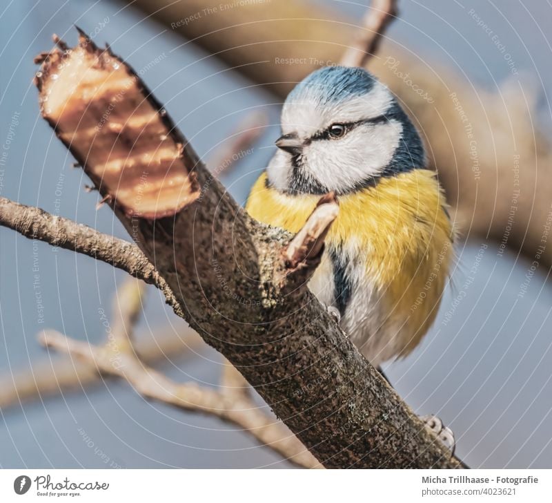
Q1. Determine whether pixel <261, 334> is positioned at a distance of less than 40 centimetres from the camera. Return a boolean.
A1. true

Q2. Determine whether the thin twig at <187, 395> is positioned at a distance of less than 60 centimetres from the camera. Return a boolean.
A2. true

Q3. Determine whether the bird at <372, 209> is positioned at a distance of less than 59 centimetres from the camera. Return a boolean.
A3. true

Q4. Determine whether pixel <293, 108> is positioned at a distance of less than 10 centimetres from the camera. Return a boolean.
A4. false

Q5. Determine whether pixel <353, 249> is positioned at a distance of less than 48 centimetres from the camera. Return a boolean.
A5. true

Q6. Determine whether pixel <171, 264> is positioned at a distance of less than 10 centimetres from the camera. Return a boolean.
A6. false

